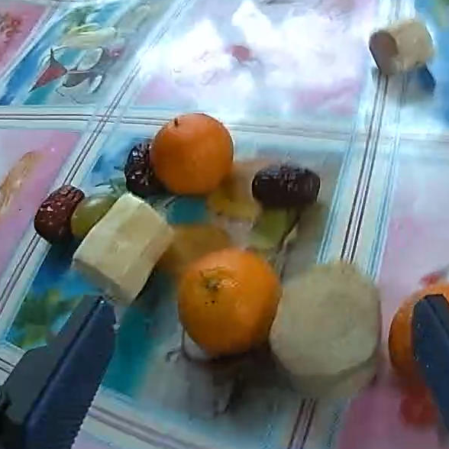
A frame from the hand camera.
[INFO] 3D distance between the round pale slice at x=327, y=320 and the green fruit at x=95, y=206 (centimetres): 11.2
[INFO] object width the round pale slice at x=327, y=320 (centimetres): 3.2
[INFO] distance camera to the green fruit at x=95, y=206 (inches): 7.5
